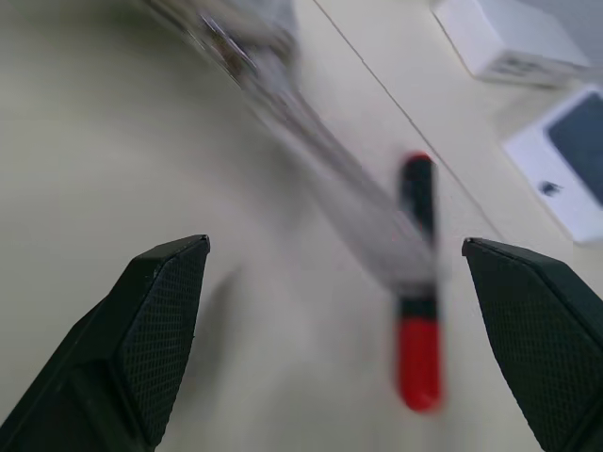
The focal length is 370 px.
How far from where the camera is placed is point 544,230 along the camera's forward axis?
26.5 centimetres

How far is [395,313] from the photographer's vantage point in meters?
0.16

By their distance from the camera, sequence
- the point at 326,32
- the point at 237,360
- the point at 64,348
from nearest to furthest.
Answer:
the point at 64,348
the point at 237,360
the point at 326,32

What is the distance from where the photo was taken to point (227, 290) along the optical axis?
0.413 ft

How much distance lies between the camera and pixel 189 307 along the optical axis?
3.40 inches

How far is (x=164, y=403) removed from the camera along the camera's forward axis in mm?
71

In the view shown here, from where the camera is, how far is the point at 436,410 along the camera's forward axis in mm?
150

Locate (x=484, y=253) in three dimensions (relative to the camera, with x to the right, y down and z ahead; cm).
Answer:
(4.5, 0.7, 9.0)

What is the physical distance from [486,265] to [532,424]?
0.111ft

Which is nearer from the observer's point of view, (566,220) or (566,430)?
(566,430)

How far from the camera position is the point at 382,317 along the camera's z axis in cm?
15.9

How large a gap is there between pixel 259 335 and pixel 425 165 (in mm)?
132

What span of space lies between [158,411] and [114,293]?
0.077ft

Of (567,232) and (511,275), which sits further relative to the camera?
(567,232)

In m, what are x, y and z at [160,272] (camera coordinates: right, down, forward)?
(-0.026, 0.009, 0.071)

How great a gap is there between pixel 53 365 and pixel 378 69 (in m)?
0.25

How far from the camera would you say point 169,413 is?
73 mm

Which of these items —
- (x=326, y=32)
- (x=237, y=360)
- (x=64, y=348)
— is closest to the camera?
(x=64, y=348)

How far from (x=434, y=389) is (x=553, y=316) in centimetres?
9.2

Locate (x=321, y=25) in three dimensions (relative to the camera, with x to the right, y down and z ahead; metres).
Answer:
(0.016, -0.129, 0.240)

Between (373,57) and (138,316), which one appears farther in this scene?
(373,57)

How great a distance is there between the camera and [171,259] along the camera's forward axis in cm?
7.7
